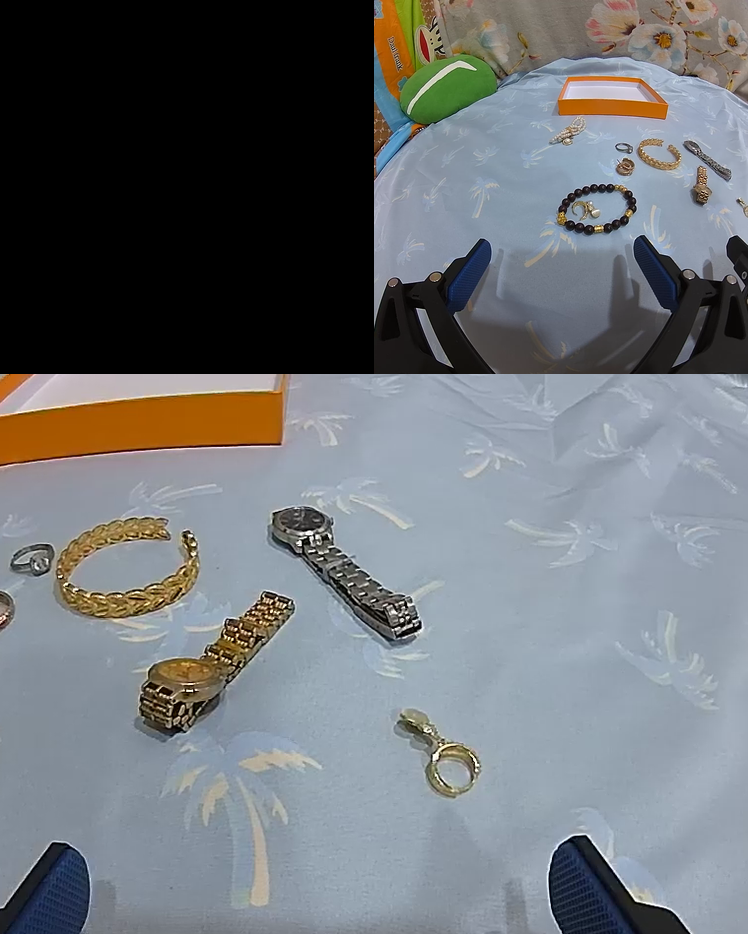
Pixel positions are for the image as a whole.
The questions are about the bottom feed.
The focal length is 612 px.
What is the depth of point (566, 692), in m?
0.185
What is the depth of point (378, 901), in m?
0.137
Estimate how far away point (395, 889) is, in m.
0.140
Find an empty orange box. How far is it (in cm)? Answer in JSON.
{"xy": [121, 428], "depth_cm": 30.3}
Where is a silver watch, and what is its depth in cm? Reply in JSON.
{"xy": [348, 571], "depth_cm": 22.0}
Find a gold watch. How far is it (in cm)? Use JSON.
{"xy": [210, 664], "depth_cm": 18.3}
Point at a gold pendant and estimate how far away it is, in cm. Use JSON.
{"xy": [444, 755], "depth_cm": 16.8}
